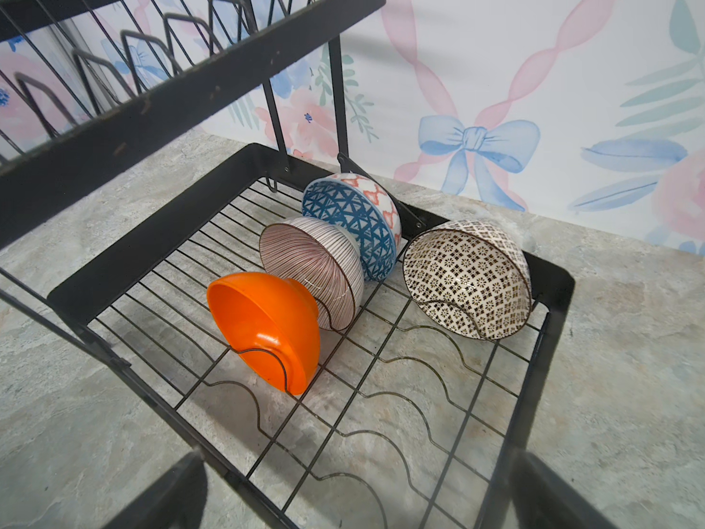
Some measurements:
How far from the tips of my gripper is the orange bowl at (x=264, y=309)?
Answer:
From the fingertips, the distance to the orange bowl at (x=264, y=309) comes to 15.2cm.
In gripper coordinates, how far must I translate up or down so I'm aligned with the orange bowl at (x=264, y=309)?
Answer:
The TCP, moving up or down in the end effector's frame to center on the orange bowl at (x=264, y=309), needs to go 2.7cm down.
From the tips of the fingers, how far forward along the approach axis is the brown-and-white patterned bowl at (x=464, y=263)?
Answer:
The gripper's remaining advance to be level with the brown-and-white patterned bowl at (x=464, y=263) is 19.6cm.
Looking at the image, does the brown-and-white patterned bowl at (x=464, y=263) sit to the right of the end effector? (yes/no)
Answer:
yes
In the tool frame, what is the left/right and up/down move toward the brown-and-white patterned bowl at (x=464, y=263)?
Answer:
The in-plane displacement from the gripper axis to the brown-and-white patterned bowl at (x=464, y=263) amounts to 9.5cm right and 2.2cm down.
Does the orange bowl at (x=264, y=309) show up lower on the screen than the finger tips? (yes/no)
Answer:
No.
